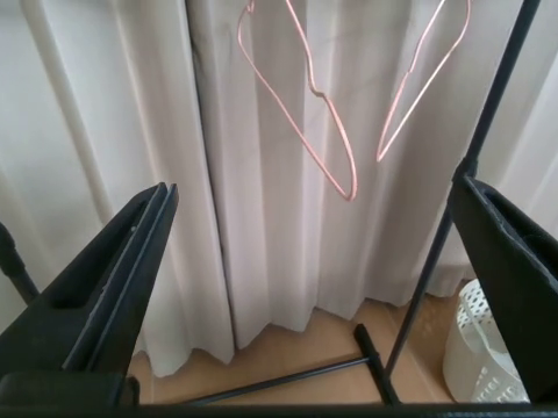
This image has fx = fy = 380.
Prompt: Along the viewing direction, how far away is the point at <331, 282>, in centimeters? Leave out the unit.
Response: 123.1

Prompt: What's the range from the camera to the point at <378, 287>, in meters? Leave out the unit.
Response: 1.346

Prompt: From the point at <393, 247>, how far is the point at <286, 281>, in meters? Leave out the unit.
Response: 0.364

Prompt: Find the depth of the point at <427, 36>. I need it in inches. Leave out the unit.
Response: 27.7

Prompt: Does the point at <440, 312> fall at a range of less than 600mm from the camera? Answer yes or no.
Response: No

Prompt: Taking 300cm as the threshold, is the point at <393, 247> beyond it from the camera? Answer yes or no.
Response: No

